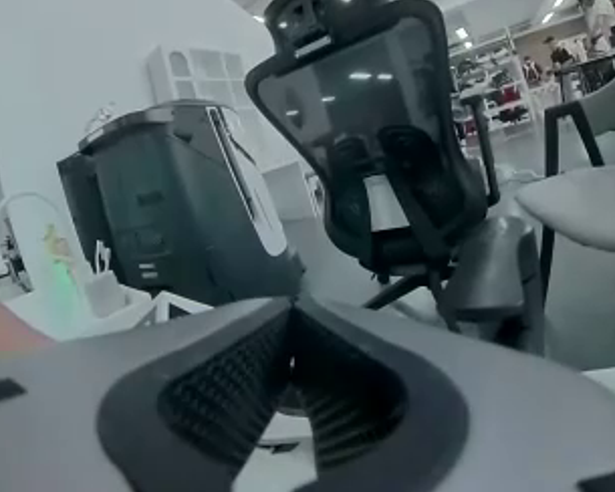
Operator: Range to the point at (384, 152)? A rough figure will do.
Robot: 0.7 m
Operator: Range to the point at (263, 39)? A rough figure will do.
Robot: 3.1 m
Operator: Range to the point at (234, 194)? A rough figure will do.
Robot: 1.2 m
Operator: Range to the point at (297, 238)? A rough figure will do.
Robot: 2.6 m
